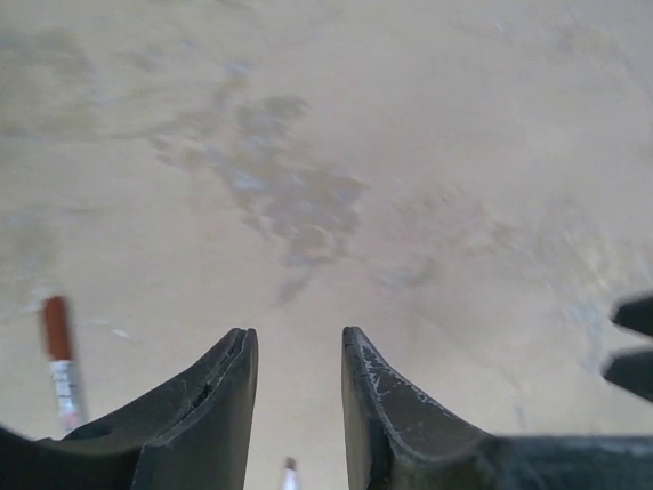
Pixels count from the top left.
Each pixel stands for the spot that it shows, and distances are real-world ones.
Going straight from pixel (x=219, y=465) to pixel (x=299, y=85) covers 14 inches.
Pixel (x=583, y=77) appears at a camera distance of 19 inches.
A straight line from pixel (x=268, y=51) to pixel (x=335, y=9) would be 3 inches long.
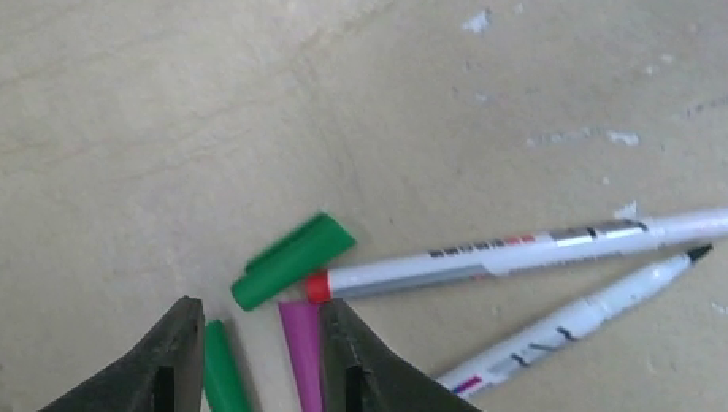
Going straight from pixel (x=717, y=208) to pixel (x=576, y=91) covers 2 inches.
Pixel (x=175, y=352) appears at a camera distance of 4 inches.
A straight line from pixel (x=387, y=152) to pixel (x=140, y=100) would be 3 inches long.
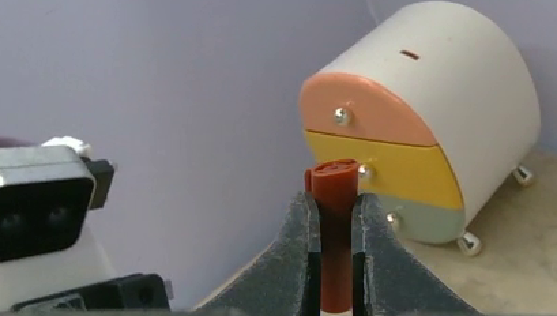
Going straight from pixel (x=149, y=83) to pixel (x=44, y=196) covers 23 inches.
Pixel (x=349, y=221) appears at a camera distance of 5 inches.
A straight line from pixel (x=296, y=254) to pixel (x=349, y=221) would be 1 inch long.
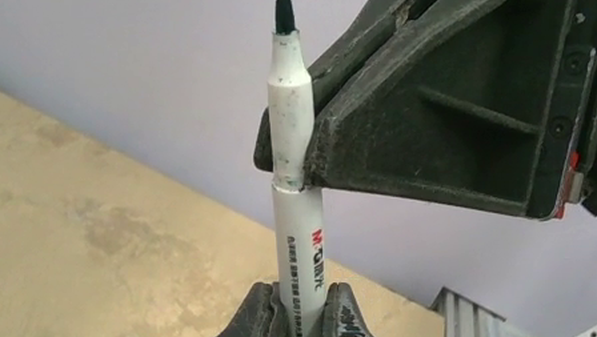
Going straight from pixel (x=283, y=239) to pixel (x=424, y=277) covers 28 inches.
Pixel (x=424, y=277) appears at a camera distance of 31 inches.
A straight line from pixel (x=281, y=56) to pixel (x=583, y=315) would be 31 inches long.
